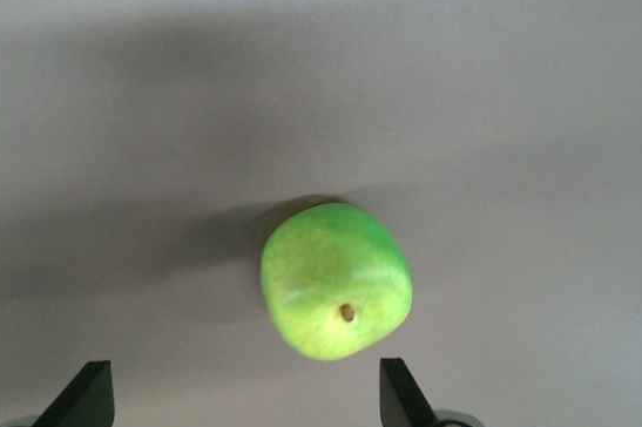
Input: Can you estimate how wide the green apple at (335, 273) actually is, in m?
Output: Maybe 0.073 meters.
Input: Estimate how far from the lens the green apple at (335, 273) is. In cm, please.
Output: It's about 21.7 centimeters away.
